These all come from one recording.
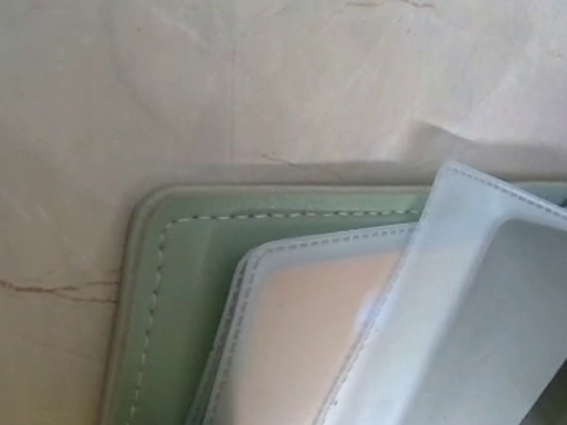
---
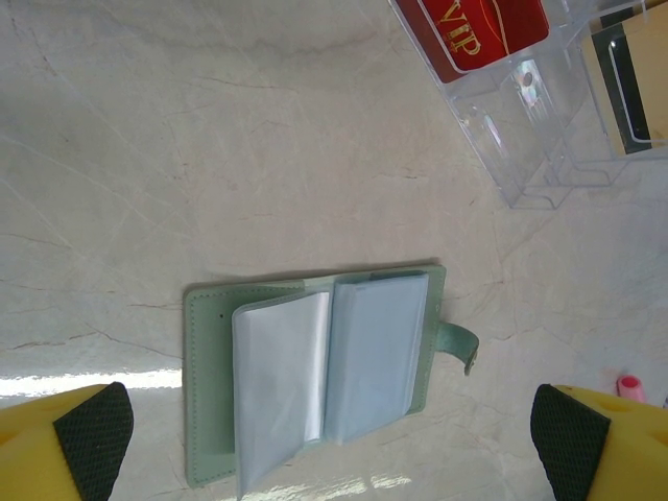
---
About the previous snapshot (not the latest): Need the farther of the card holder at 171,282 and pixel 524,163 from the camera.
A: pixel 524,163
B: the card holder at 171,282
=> A: pixel 524,163
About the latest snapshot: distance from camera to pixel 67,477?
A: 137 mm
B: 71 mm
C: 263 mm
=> B: 71 mm
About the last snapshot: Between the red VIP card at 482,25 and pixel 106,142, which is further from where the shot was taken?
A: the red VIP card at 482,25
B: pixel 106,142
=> A: the red VIP card at 482,25
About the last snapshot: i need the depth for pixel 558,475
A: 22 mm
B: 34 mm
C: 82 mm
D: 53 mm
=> C: 82 mm
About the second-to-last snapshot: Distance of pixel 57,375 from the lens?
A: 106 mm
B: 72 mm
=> B: 72 mm
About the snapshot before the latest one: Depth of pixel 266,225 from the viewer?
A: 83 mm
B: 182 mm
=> A: 83 mm
